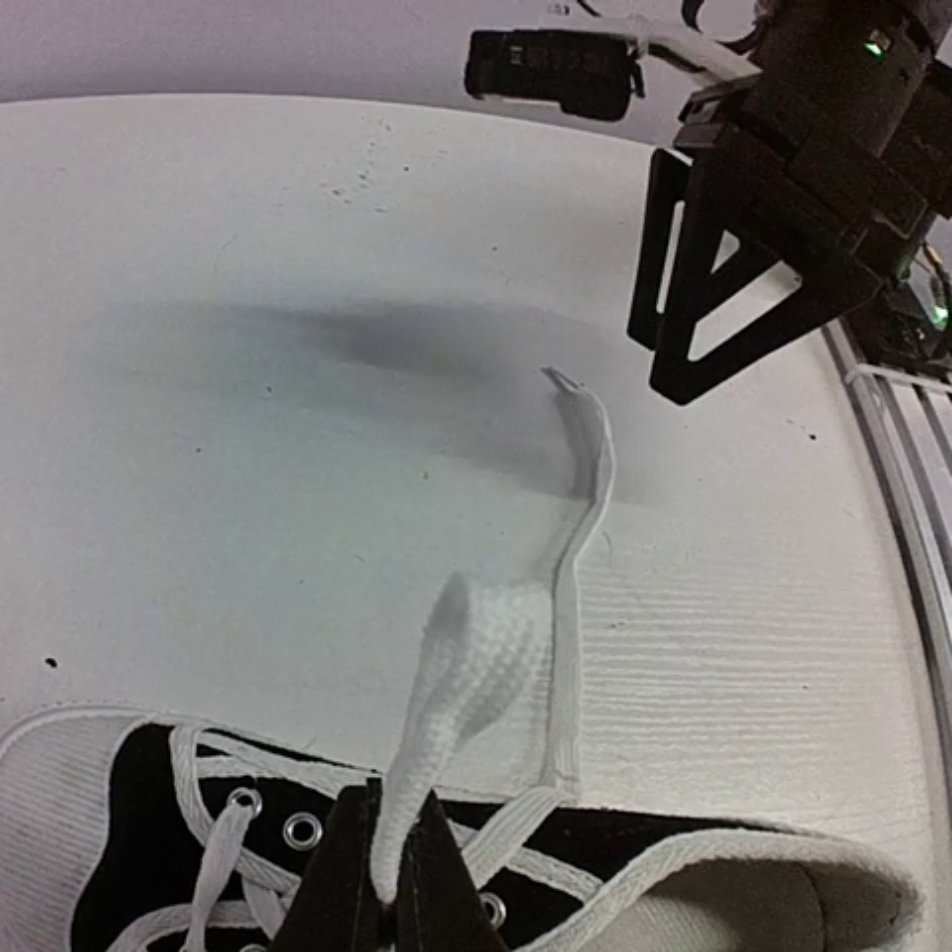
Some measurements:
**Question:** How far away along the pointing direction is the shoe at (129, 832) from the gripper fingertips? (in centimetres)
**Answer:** That'd be 2.4 centimetres.

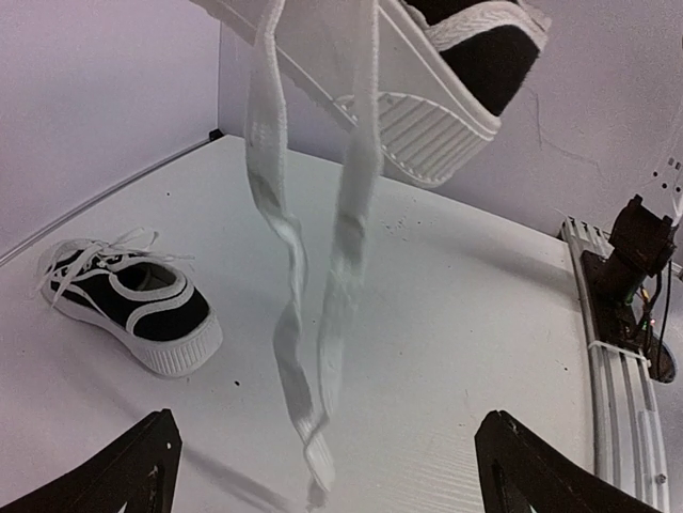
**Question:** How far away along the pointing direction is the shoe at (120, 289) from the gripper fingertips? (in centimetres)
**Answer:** That'd be 15.1 centimetres.

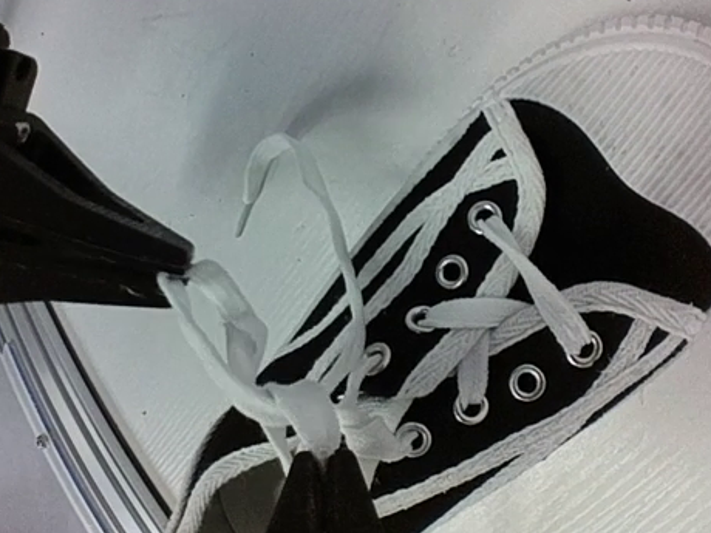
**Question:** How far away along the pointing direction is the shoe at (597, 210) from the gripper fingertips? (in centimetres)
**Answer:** That'd be 4.0 centimetres.

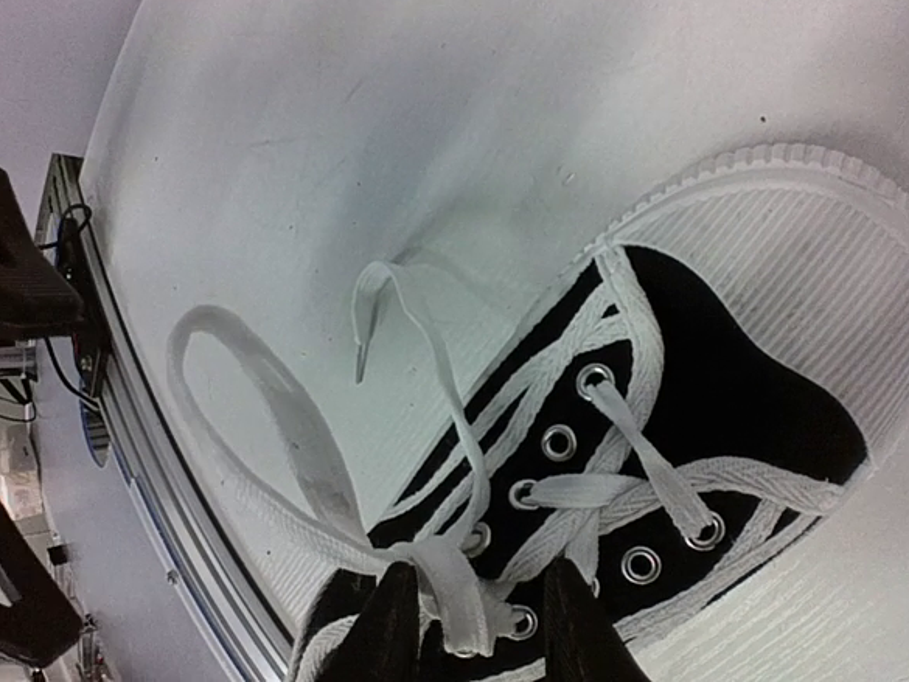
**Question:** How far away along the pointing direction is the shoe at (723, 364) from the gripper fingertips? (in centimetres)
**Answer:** That'd be 2.6 centimetres.

